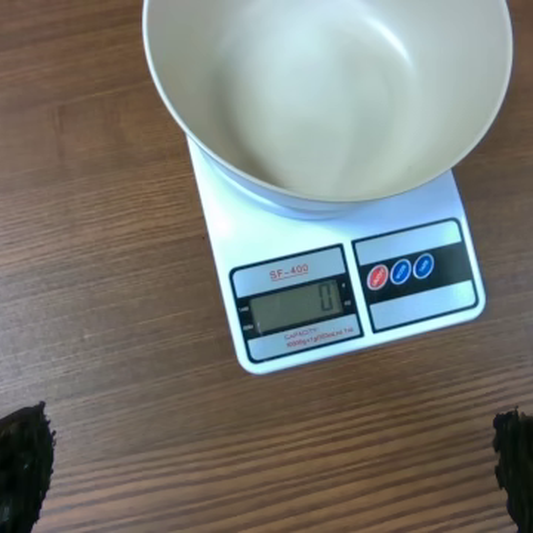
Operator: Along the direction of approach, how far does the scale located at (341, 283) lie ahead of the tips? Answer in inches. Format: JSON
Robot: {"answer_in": 6.9}
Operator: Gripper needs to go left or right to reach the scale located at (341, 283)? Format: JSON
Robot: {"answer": "right"}
